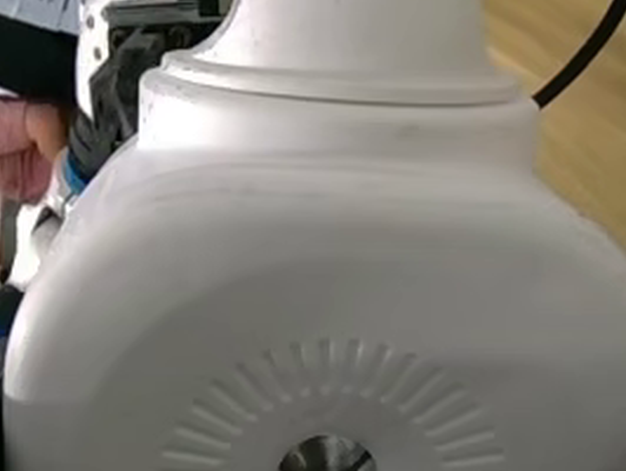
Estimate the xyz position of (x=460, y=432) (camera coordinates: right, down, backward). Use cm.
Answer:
(1.2, 1.6, -7.6)

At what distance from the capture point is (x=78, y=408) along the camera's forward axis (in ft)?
0.234

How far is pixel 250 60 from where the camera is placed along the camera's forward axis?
0.249 ft

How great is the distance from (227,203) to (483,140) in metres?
0.021

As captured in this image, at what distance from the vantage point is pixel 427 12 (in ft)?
0.243

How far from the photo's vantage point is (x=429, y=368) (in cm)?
7.4

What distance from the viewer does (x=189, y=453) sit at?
7.4 cm

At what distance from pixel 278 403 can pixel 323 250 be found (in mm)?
14

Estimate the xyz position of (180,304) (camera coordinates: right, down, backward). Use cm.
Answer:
(-1.0, 0.5, -7.0)

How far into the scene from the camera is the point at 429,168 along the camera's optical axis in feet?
0.240

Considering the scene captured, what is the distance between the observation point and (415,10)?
7.3cm

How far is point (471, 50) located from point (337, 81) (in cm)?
1.3

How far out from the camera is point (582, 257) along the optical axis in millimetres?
73

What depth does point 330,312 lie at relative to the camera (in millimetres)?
71

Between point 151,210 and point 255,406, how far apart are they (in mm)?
18

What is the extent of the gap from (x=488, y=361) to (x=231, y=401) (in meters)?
0.021

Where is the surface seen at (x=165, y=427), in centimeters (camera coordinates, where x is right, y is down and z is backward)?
(-1.2, 1.6, -7.3)
